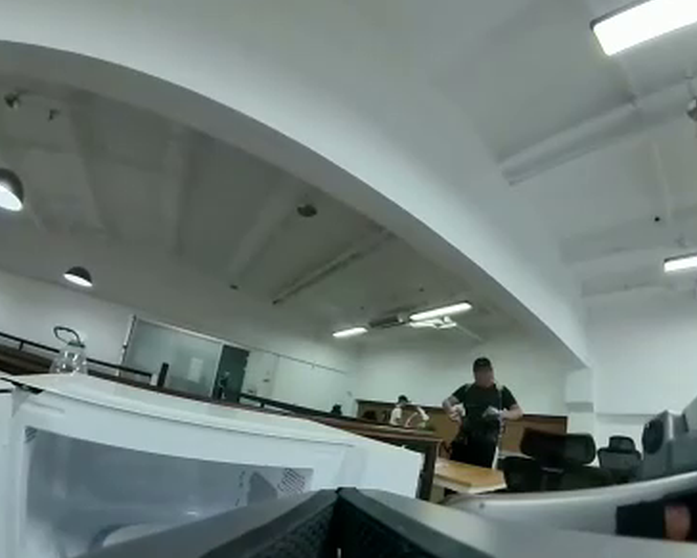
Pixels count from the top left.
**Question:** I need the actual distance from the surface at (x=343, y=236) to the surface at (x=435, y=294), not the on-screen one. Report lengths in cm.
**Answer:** Around 193.5 cm, point to point.

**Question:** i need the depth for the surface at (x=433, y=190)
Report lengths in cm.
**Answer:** Estimated at 187.9 cm.

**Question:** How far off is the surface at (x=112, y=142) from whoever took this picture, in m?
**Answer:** I'd say 2.647 m.

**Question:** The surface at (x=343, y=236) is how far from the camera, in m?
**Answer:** Somewhere near 3.944 m.

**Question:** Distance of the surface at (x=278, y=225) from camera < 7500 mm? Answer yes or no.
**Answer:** yes

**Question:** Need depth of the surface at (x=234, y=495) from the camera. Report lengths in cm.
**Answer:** Its depth is about 39.1 cm.

